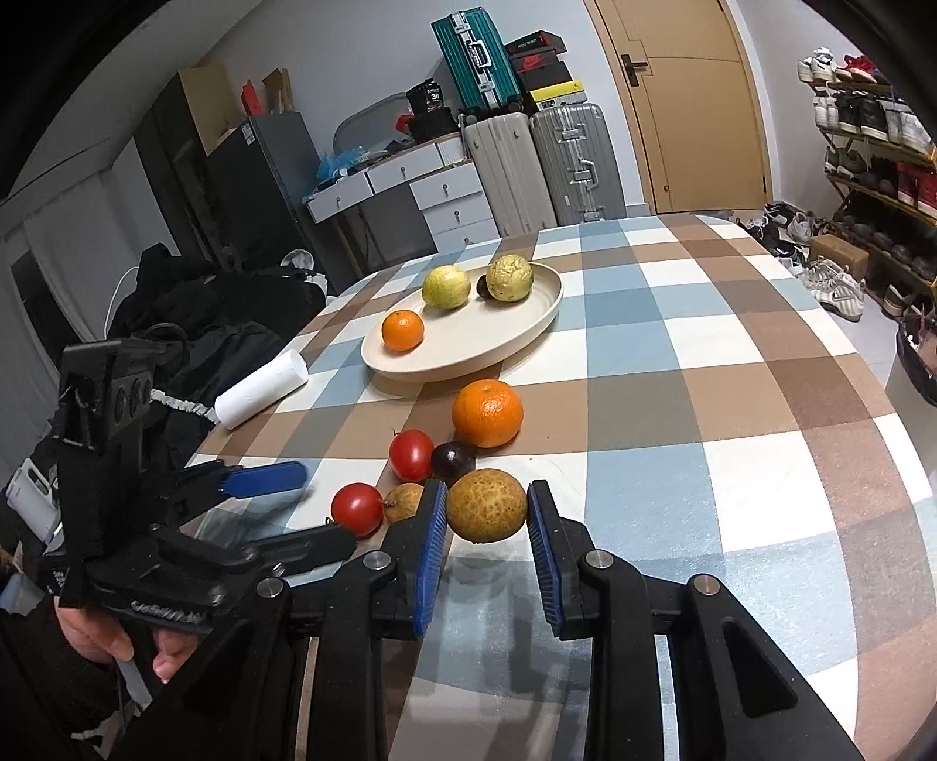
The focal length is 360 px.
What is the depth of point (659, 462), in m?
0.170
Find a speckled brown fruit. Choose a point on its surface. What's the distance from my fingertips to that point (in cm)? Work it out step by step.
Where the fingertips would meet: at (488, 504), depth ≈ 12.9 cm
Speckled brown fruit: at (486, 505), depth ≈ 11.2 cm
Forward = object depth - fingertip depth = 11.2 - 12.9 = -1.7 cm
Right of the fingertips ≈ -0.1 cm
Down from the fingertips ≈ -0.4 cm
Total distance = √(forward² + right² + down²) = √((-1.7)² + (-0.1)² + (-0.4)²) = 1.7 cm
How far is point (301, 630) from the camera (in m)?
0.061
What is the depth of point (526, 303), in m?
0.337
